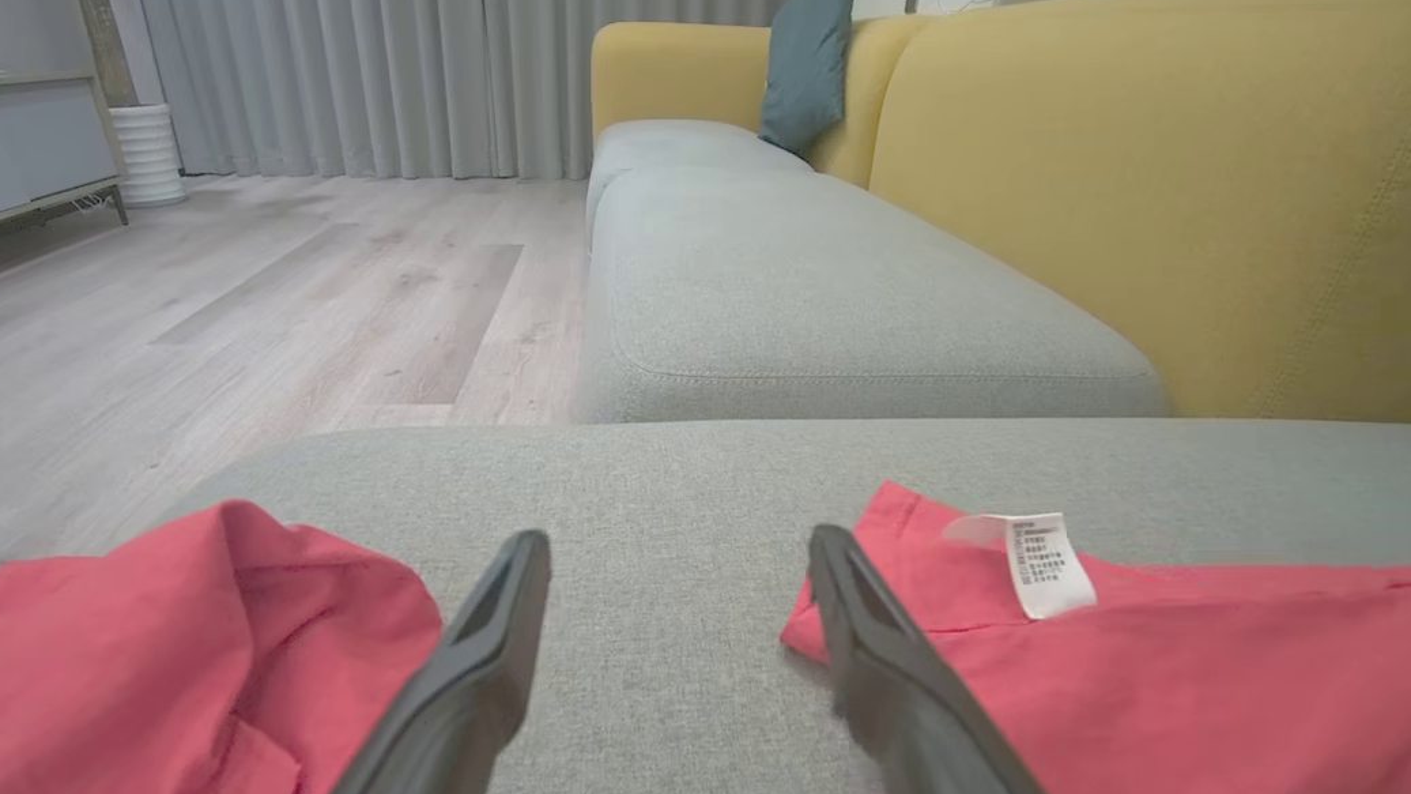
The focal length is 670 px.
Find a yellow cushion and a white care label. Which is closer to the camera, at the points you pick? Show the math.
Yellow cushion: at (1240, 157), depth ≈ 59.1 cm
White care label: at (1052, 586), depth ≈ 23.2 cm
Depths: 23.2 < 59.1
Answer: white care label
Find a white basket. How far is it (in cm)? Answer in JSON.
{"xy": [151, 187], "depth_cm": 256.1}
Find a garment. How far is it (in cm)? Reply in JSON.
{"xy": [1270, 718], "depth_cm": 17.7}
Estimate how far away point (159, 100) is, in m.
3.013
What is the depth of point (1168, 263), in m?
0.672
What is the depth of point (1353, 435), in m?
0.429
